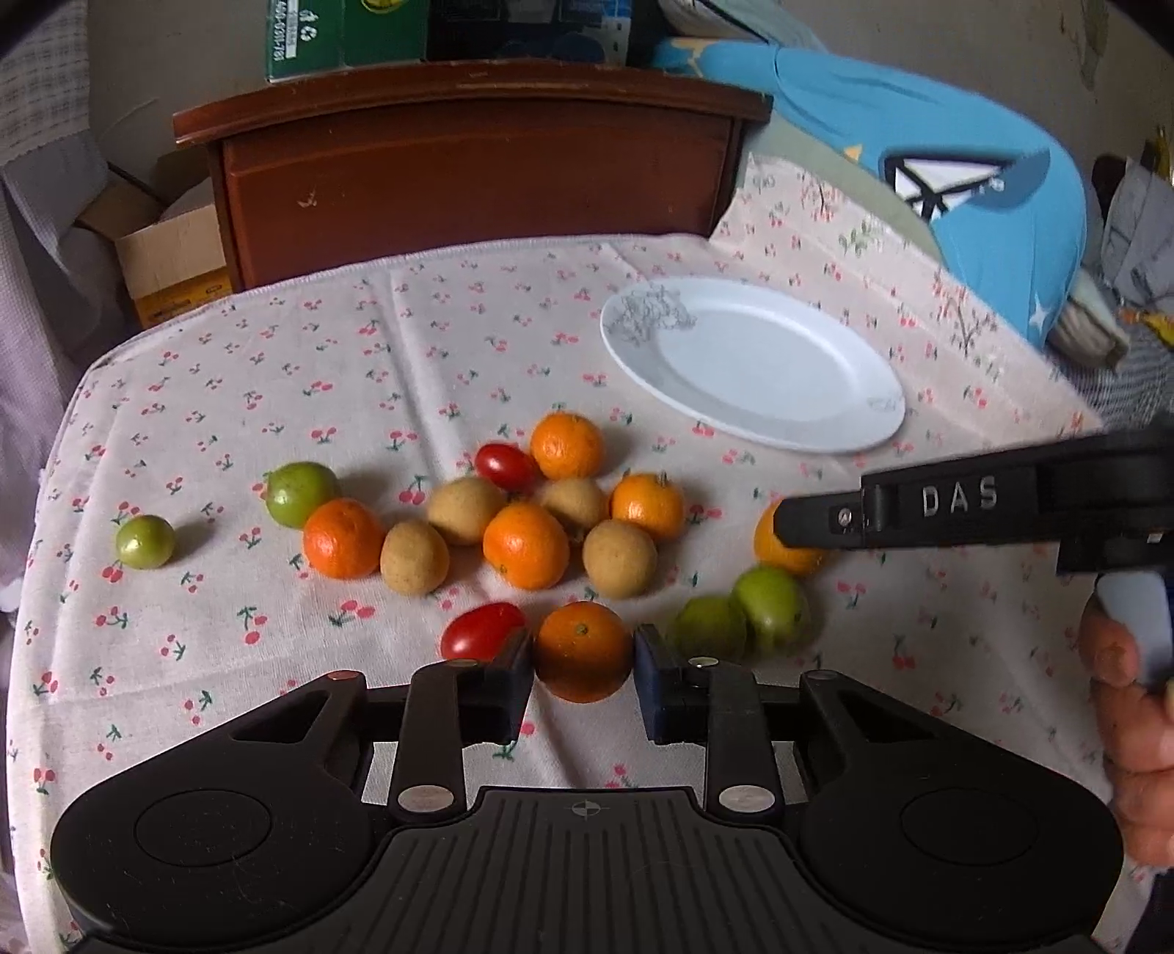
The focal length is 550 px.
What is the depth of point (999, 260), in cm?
26.2
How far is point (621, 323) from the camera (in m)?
0.332
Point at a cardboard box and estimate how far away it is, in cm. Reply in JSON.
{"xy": [173, 263], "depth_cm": 38.4}
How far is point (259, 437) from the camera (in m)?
0.253
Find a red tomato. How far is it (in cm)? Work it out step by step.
Pixel: (503, 465)
Edge pixels: (479, 449), (534, 483)
Apparent span = sqrt((534 - 479)**2 + (483 - 449)**2) = 65 px
Actual span ~ 2.9 cm
Distance = focal length * actual span / apparent span = 550 * 2.9 / 65 = 24.5 cm
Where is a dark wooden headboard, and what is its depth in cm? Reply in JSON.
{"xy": [332, 170], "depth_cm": 31.7}
